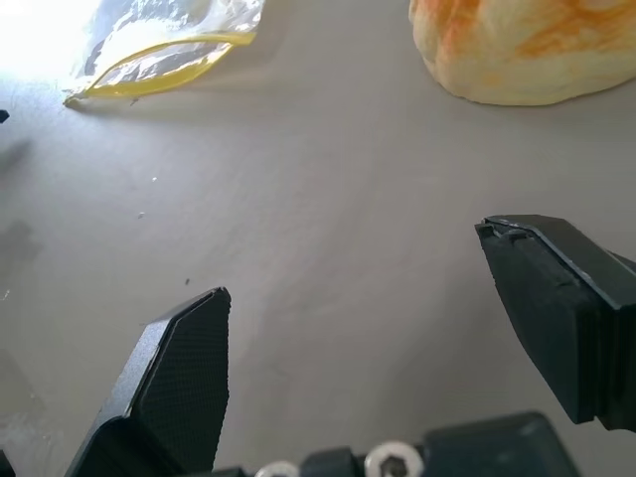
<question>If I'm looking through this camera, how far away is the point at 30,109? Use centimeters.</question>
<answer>approx. 27.6 cm</answer>
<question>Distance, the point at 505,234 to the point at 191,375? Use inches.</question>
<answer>approx. 2.9 in</answer>
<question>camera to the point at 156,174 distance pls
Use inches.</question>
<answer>approx. 7.8 in</answer>
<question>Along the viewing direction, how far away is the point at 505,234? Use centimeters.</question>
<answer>approx. 8.6 cm</answer>
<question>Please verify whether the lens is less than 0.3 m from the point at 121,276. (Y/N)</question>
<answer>Y</answer>
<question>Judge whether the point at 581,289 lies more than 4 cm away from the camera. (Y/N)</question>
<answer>Y</answer>
